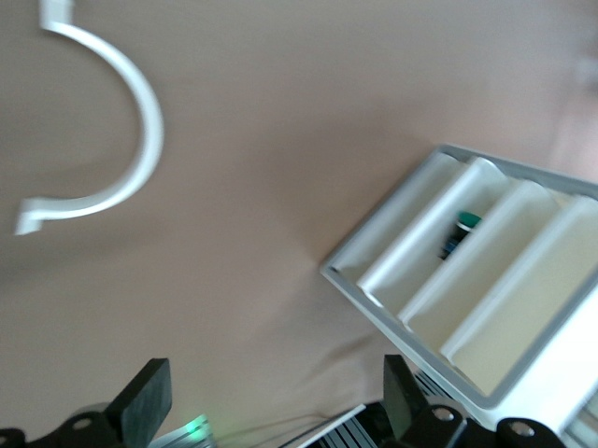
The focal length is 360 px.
Which is closer: the spot at pixel (357, 147), the spot at pixel (187, 188)?
The spot at pixel (187, 188)
Need to know how much deeper the spot at pixel (432, 125) is than the spot at pixel (32, 175). Measure in cm. Roughly is fine.
Approximately 23 centimeters
Ranking the spot at pixel (473, 78) and the spot at pixel (135, 150) by distance from the camera, which comes out farther?
The spot at pixel (473, 78)
